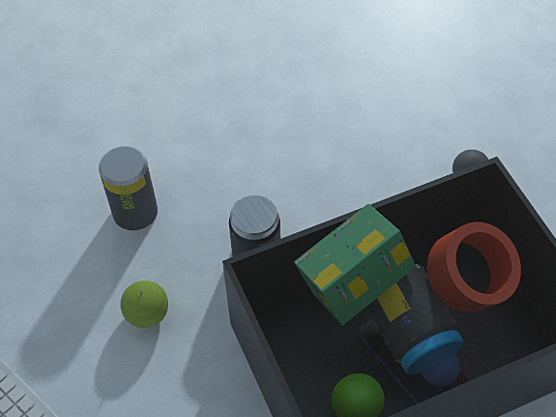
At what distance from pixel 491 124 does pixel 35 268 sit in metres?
0.720

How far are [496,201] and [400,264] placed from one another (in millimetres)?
200

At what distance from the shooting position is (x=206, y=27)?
1518 millimetres

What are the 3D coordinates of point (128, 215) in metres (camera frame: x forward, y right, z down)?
(1.259, -0.210, 0.010)

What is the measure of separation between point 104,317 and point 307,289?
0.279m

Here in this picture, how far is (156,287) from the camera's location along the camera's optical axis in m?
1.187

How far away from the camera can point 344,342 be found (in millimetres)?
1194

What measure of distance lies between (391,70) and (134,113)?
1.374 ft

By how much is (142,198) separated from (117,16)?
0.438m

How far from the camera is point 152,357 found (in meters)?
1.189

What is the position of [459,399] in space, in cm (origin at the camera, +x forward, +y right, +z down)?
(99.8, 20.3, 21.2)

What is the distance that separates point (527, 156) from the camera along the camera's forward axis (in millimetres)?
1363

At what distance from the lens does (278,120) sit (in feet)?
4.614

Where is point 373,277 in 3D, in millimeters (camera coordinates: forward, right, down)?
(1050, 112, 80)

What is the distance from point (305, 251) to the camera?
1.123m

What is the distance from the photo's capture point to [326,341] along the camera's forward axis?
1196 millimetres

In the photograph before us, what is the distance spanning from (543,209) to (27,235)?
751 millimetres

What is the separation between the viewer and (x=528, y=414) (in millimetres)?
1139
